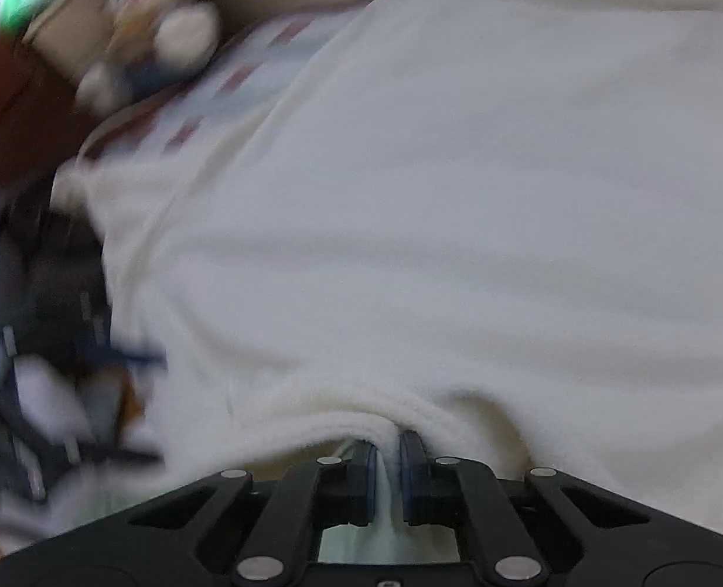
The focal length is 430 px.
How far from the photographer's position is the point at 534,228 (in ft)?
0.77

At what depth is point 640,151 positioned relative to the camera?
0.735 feet

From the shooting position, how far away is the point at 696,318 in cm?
16.7

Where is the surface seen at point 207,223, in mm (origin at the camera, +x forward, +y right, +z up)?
(393, -145, 67)

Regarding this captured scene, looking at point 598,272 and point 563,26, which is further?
point 563,26

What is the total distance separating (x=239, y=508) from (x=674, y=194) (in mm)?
258

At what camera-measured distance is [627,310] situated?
18.7 cm

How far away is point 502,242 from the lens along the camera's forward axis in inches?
9.44

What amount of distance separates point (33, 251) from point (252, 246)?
1.179ft

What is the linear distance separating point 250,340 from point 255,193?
0.16 metres

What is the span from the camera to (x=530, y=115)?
27.9 cm

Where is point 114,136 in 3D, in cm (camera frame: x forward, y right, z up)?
(72.1, -48.2, 31.4)

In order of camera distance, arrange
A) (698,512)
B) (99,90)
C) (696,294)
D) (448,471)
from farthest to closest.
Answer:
(99,90), (696,294), (698,512), (448,471)

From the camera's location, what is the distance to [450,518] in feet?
0.27

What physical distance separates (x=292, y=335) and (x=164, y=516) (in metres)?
0.21

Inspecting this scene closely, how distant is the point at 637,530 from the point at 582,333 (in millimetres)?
152

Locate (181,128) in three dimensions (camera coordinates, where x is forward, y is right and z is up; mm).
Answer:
(614, -282, 262)

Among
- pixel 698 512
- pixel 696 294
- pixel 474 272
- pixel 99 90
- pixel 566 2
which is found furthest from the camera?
pixel 99 90

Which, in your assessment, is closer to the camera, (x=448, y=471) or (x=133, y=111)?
(x=448, y=471)

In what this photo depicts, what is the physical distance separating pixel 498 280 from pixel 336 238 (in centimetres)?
12.1

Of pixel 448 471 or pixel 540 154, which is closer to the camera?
pixel 448 471

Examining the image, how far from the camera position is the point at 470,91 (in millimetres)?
323

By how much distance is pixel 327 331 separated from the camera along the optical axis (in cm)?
26.4
